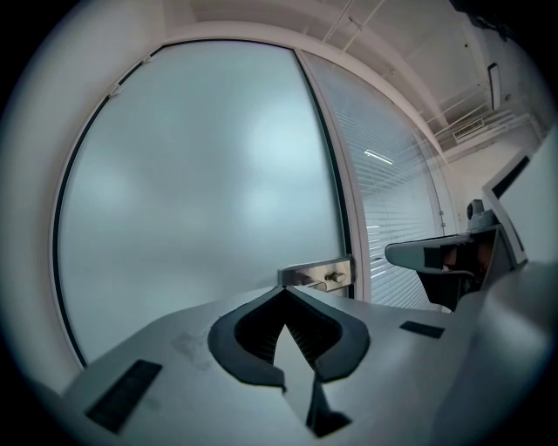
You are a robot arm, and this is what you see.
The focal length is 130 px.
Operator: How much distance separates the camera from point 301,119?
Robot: 35.1 centimeters
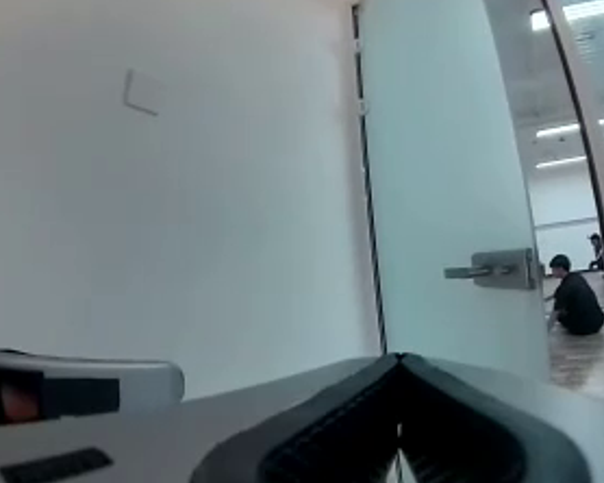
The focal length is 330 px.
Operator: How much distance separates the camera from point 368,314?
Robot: 128.4 centimeters
